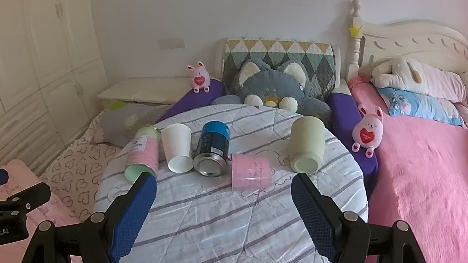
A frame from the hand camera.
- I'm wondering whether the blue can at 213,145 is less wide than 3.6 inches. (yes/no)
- Yes.
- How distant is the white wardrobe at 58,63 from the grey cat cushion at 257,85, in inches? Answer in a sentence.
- The actual distance between the grey cat cushion at 257,85 and the white wardrobe at 58,63 is close to 67.2 inches.
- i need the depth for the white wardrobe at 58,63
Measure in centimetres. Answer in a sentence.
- In this image, the depth of the white wardrobe at 58,63 is roughly 133.1 centimetres.
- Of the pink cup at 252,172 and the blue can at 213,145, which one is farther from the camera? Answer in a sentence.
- When the blue can at 213,145 and the pink cup at 252,172 are compared by camera distance, the farther is the blue can.
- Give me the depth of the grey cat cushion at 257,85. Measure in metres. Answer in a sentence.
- The grey cat cushion at 257,85 appears at a camera distance of 1.026 metres.
